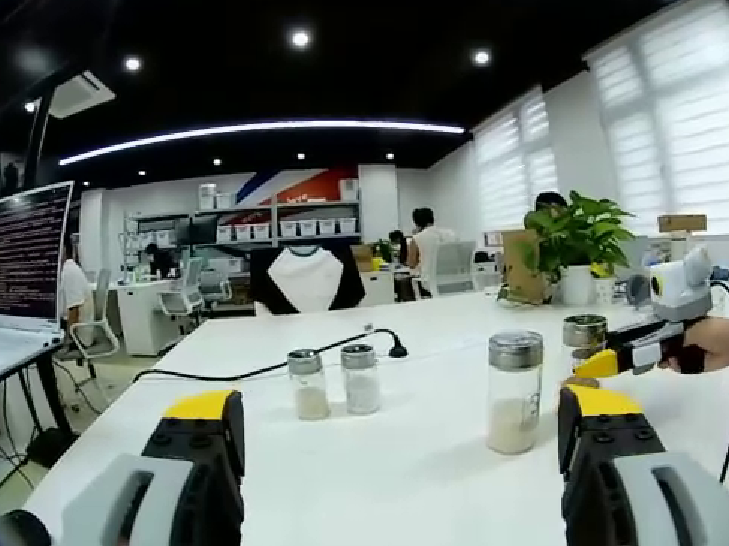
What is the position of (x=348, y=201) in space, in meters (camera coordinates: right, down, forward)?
(-0.285, -1.185, 5.135)

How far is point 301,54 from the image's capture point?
2472 millimetres

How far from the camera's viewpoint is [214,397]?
106mm

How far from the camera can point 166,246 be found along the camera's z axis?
448.9 centimetres

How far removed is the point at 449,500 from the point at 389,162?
18.200 ft

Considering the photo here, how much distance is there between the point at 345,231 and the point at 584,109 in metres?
3.92

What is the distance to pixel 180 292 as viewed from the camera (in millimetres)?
2740

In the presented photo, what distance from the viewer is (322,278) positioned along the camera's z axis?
1279 millimetres

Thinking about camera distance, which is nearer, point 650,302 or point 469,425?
point 469,425

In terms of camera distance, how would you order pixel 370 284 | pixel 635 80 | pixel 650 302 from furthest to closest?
pixel 370 284
pixel 635 80
pixel 650 302

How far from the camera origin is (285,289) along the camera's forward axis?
1.20 m

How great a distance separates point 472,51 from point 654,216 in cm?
227.2

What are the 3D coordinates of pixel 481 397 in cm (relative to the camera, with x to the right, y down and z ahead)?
(15.7, 17.6, 39.2)

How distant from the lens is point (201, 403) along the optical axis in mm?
100

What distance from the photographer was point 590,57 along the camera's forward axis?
1.75 m

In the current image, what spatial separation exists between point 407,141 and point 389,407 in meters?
5.08

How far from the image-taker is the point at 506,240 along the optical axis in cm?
104.7

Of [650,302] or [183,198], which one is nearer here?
[650,302]

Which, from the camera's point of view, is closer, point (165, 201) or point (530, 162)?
point (530, 162)

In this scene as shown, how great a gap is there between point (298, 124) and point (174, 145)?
2.39 metres

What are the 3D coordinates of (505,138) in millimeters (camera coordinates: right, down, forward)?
(1682, -1640, 3301)

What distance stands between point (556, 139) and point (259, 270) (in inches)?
114.40

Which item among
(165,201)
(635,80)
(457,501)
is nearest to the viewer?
(457,501)
